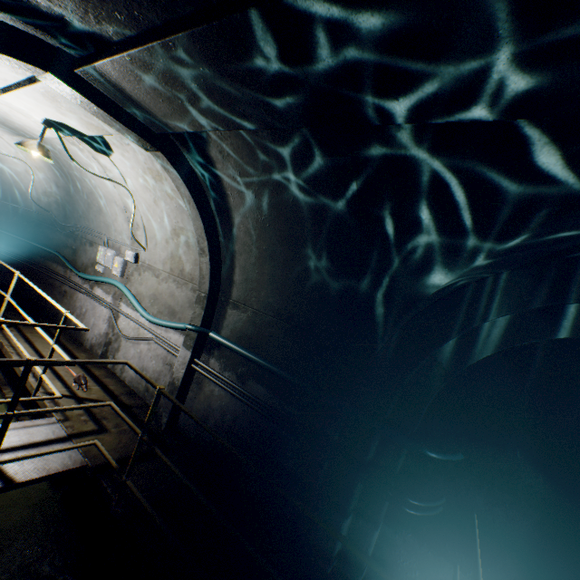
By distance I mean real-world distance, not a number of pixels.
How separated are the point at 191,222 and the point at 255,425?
9.74 feet

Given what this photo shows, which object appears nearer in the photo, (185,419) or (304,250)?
(304,250)

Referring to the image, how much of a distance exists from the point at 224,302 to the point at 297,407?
1931mm

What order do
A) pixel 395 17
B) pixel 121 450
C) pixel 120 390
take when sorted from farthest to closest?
pixel 120 390 → pixel 121 450 → pixel 395 17

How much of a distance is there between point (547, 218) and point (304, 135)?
180 cm

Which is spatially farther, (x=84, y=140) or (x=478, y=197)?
(x=84, y=140)

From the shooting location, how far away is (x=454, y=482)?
3.02 metres

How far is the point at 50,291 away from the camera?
759 cm

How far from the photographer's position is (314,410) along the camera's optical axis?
3.54m

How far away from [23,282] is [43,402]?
567cm

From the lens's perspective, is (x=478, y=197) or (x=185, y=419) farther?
(x=185, y=419)

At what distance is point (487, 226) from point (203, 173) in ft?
10.2

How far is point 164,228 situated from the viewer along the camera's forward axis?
5.16 m

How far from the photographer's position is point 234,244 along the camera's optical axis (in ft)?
13.6

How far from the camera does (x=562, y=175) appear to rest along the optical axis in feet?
5.45

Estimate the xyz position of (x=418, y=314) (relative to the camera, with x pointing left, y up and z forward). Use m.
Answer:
(-1.37, -0.27, 3.10)

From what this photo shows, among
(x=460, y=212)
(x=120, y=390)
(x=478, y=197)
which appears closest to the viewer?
(x=478, y=197)

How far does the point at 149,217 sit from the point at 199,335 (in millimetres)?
2475

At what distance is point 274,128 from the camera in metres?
2.26

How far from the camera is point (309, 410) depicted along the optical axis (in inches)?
141

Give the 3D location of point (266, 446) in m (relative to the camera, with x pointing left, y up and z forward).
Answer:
(0.30, -2.03, 3.77)

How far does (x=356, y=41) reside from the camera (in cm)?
133

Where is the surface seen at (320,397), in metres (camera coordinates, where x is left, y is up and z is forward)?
(-0.35, -1.24, 3.36)
